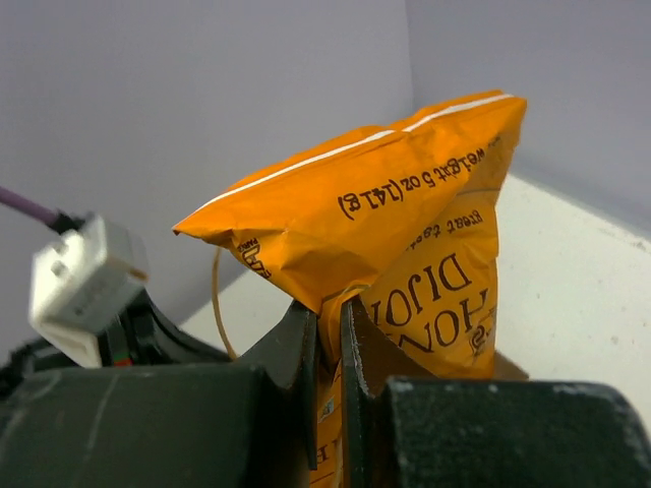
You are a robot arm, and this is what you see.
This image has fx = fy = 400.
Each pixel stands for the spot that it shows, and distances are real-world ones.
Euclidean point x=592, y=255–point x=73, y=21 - 0.686m
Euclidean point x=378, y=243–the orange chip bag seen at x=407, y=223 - 0.013m
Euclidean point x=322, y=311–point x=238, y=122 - 0.517m
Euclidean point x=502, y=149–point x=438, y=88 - 0.625m
